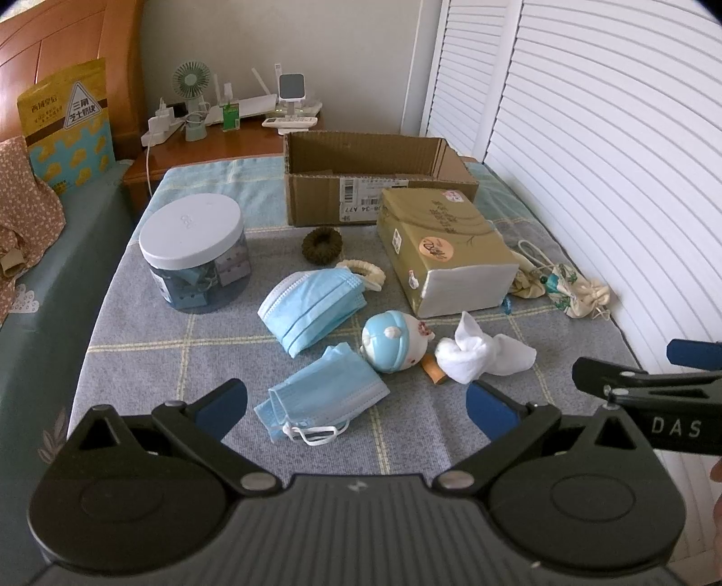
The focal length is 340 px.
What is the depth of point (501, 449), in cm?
6.8
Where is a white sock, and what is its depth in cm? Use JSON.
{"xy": [479, 354], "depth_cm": 22.4}
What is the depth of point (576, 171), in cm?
37.1
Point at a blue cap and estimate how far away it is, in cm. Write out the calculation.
Pixel: (393, 343)
Endpoints: (363, 326), (421, 358)
Apparent size = sqrt((421 - 363)**2 + (358 - 326)**2) = 66 px
Real size ~ 4.9 cm
Distance from the camera = focal length * real size / apparent size = 340 * 4.9 / 66 = 25.2 cm
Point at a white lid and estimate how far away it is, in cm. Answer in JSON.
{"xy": [194, 253], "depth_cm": 23.9}
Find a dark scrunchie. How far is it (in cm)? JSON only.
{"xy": [323, 246], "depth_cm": 35.2}
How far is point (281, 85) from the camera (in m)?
0.685
